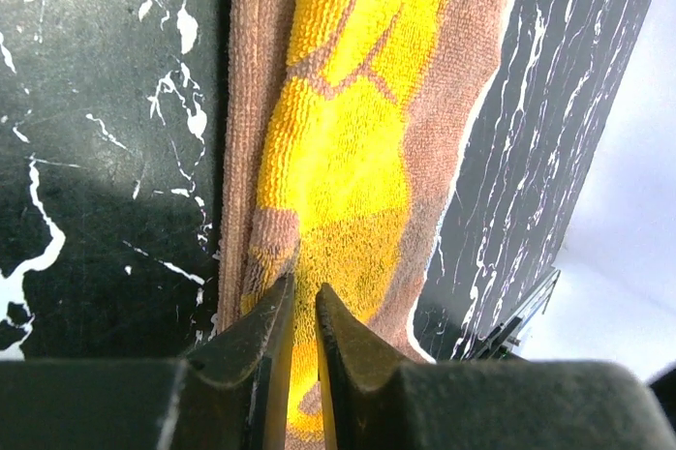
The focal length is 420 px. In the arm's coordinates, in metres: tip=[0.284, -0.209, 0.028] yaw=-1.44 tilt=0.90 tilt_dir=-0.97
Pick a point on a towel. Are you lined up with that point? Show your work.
Towel: pixel (391, 63)
Where the gripper would land if it went straight down: (301, 288)
Gap right in the picture ≈ 0.042 m
Gap up in the picture ≈ 0.071 m
Picture right, in the arm's axes = (cos(yaw), sin(yaw)) = (cos(-1.44), sin(-1.44)) = (0.130, -0.991)
Picture up, in the arm's axes = (-sin(yaw), cos(yaw)) = (0.991, 0.130)
Move = gap right × picture right + gap up × picture up = 0.042 × (0.130, -0.991) + 0.071 × (0.991, 0.130) = (0.076, -0.032) m
New position = tip + move = (0.284, -0.209) + (0.076, -0.032) = (0.360, -0.241) m
Distance to move = √(0.076² + (-0.032)²) = 0.082 m
Lined up (within 0.02 m)? 0.082 ≥ 0.02, so no
